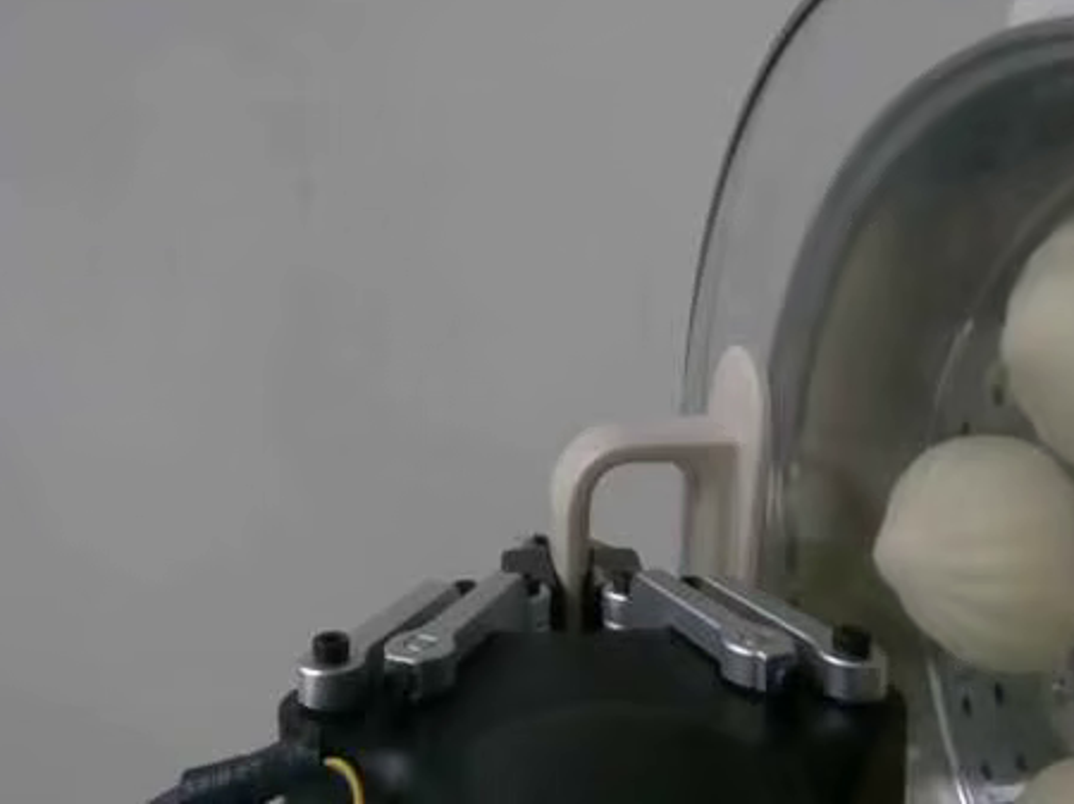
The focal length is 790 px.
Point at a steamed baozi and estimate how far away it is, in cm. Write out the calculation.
Location: (989, 552)
Endpoints: (921, 630), (1072, 480)
Apparent size = sqrt((1072 - 921)^2 + (630 - 480)^2) = 213 px
True size: about 6.8 cm
Distance from the camera = focal length * true size / apparent size = 790 * 6.8 / 213 = 25.2 cm
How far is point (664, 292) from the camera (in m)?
0.50
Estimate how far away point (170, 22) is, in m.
0.48
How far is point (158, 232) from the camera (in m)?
0.50
